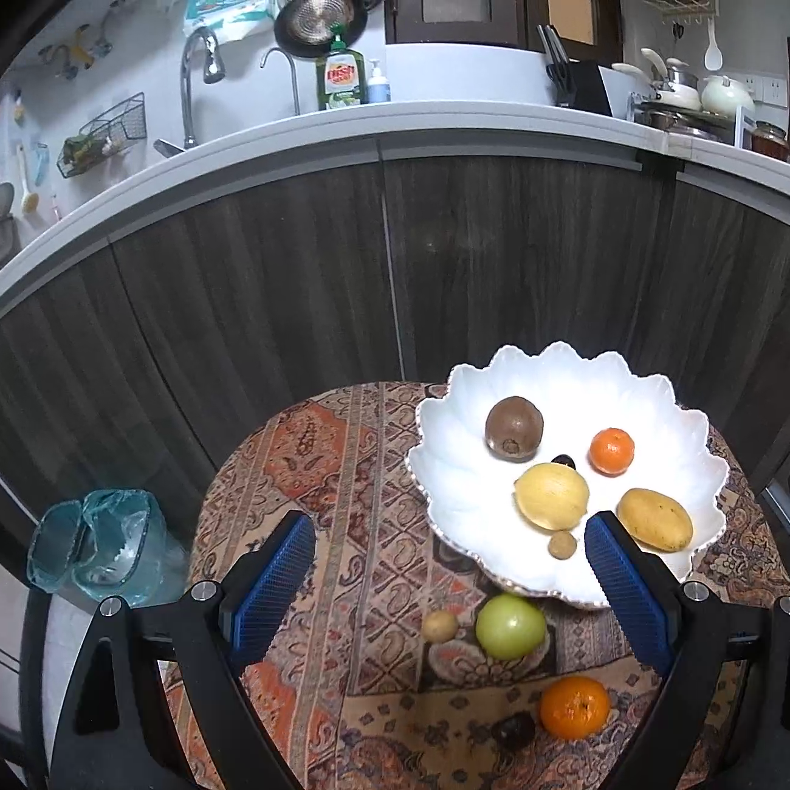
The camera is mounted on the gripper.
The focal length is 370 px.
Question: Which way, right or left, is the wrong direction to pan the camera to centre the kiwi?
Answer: Left.

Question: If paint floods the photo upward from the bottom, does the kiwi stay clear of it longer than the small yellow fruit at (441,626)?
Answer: Yes.

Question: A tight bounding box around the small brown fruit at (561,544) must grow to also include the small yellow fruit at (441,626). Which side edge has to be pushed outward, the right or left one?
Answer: Left.

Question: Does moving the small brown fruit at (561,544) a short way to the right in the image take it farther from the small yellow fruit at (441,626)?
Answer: Yes.

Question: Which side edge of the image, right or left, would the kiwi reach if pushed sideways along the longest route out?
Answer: Left.

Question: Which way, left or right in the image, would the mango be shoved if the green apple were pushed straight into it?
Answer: Right.

